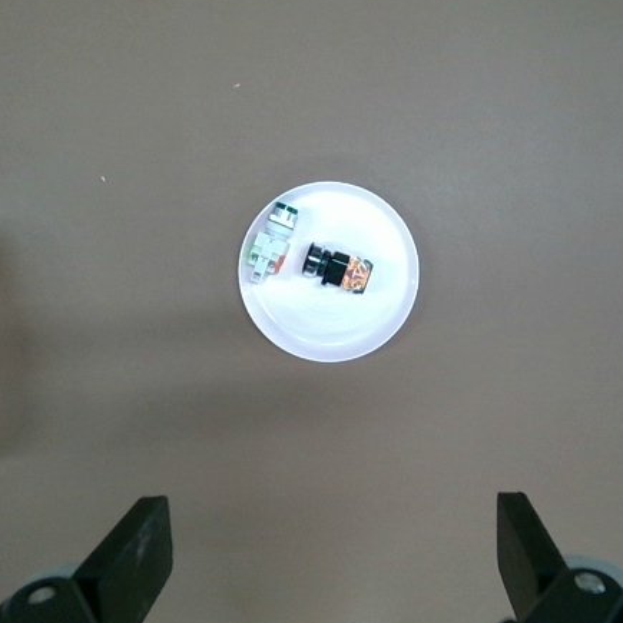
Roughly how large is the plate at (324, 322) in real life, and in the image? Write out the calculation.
Real size: about 18.4 cm
Edge pixels: (238, 272), (418, 272)
Apparent size = 418 - 238 = 180 px
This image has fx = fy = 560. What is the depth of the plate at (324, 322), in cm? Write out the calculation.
Distance from the camera = focal length * real size / apparent size = 560 * 18.4 / 180 = 57.2 cm
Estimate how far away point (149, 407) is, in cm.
59.3
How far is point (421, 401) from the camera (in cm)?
60.1
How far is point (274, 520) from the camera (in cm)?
61.1
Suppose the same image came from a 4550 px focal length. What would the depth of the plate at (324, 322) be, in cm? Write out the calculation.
Distance from the camera = focal length * real size / apparent size = 4550 * 18.4 / 180 = 465.1 cm
